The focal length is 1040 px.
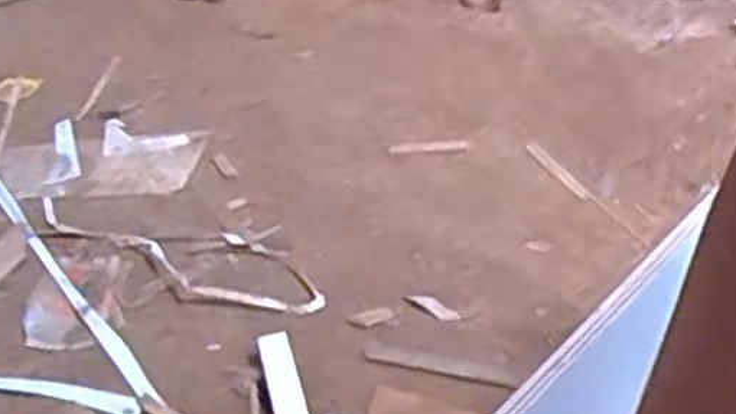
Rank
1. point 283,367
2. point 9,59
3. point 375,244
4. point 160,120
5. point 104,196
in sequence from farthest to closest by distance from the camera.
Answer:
point 9,59, point 160,120, point 104,196, point 375,244, point 283,367

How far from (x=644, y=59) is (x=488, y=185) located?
46.9 cm

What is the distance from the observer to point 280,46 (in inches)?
74.81

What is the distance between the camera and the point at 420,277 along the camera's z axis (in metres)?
1.297

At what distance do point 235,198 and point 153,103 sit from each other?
1.157ft

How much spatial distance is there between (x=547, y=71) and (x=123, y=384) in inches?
36.51

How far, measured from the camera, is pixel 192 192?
1.528 metres

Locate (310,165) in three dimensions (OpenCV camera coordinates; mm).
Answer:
(-84, -62, 1535)

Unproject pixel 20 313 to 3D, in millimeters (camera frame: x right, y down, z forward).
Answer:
(-438, 135, 1316)

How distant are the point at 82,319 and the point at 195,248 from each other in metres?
0.177

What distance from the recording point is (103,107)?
69.27 inches

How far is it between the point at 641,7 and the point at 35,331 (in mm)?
1248

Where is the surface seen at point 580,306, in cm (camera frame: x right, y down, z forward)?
(25.6, 12.0, 124.8)

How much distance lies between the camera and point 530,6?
201.3 cm

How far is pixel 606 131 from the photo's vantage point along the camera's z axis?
5.203 ft

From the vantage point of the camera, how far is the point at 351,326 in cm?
122.4

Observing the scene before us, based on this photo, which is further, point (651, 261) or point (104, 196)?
point (104, 196)

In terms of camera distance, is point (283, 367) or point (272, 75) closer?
point (283, 367)

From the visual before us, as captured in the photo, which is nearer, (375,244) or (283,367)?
(283,367)

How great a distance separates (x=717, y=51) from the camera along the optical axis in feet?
5.652

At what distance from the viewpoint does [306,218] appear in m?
1.426

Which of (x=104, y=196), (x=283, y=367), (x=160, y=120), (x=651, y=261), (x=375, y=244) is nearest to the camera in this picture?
(x=651, y=261)

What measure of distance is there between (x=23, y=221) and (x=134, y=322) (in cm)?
30.6
